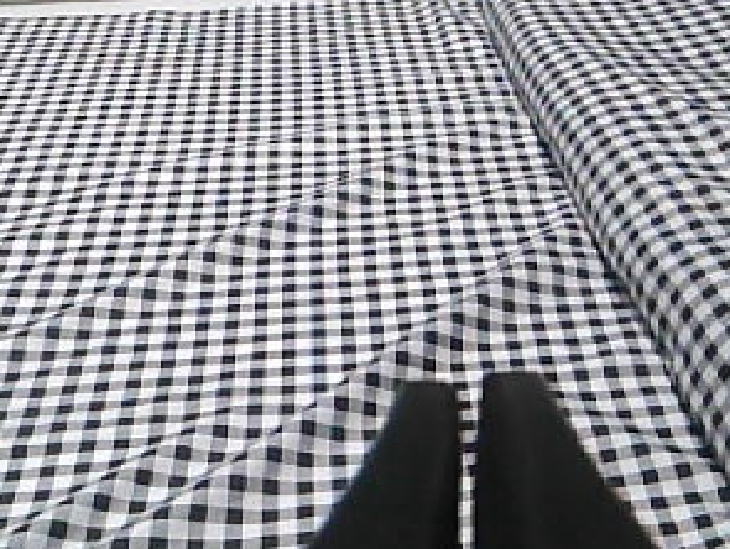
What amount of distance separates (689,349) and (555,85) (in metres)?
0.375

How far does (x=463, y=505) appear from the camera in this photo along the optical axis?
728 millimetres

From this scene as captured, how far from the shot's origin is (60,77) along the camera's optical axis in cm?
131.2

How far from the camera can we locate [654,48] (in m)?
1.111

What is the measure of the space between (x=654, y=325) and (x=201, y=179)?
17.75 inches

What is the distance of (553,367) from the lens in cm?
84.1

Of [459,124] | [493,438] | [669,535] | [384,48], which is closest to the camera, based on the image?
[493,438]

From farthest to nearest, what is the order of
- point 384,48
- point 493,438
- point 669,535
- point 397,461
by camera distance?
point 384,48, point 669,535, point 493,438, point 397,461

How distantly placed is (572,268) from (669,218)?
3.88 inches

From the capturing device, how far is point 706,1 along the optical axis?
46.42 inches

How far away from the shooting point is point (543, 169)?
1.068 meters

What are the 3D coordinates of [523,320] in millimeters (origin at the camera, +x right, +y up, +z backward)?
(115, -34, -884)

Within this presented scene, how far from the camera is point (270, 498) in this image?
0.757 m

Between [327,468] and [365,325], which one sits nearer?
[327,468]

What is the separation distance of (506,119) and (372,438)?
0.454 metres

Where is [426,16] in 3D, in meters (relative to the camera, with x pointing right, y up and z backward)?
(0.072, 0.299, -1.395)

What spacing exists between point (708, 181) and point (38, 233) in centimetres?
54.4

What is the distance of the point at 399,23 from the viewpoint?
138.6 centimetres

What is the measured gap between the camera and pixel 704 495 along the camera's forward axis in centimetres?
72.6

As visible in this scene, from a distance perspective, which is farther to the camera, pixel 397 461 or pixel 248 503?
pixel 248 503

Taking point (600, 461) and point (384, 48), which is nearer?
point (600, 461)

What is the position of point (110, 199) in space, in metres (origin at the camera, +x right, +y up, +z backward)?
(-0.218, 0.066, -1.080)
